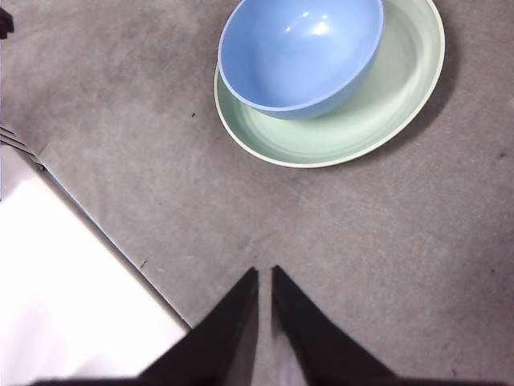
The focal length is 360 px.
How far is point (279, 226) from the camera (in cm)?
31.2
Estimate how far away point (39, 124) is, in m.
0.470
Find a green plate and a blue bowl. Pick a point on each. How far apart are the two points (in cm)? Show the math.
Green plate: at (400, 82), depth ≈ 30.4 cm
Blue bowl: at (295, 58), depth ≈ 35.1 cm
Difference across the image ≈ 9.2 cm
Depth difference = 35.1 − 30.4 = 4.7 cm
Total distance = √(difference across the image² + depth difference²) = √(9.2² + 4.7²) = 10.3 cm
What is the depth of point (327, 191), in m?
0.305
